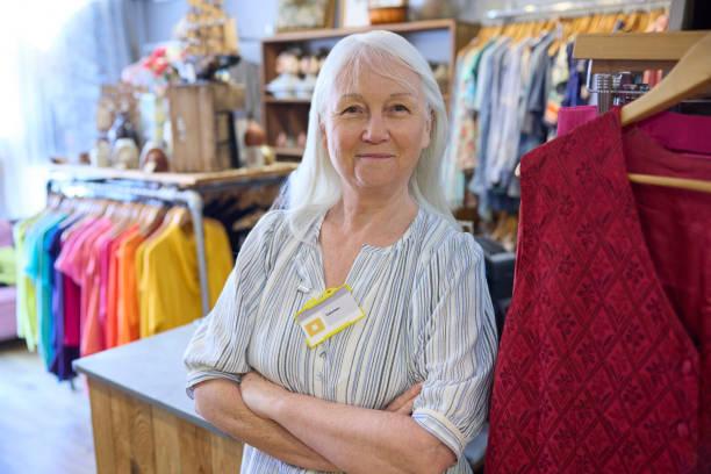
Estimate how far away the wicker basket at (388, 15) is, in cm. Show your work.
Edge pixels: (368, 17), (407, 13)
True size ≈ 24.9 cm
Size in pixels = √((407 − 368)² + (17 − 13)²) = 39 px
Focal length ≈ 630 px
Distance = focal length × true size ÷ size in pixels = 630 × 24.9 ÷ 39 = 402.2 cm
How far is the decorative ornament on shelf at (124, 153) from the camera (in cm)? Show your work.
Edge pixels: (125, 138), (125, 169)
True size ≈ 17.3 cm
Size in pixels = 169 − 138 = 31 px
Distance = focal length × true size ÷ size in pixels = 630 × 17.3 ÷ 31 = 351.6 cm
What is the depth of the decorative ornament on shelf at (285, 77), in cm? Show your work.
Edge pixels: (296, 50), (278, 98)
True size ≈ 38.0 cm
Size in pixels = √((296 − 278)² + (98 − 50)²) = 51 px
Distance = focal length × true size ÷ size in pixels = 630 × 38.0 ÷ 51 = 469.4 cm
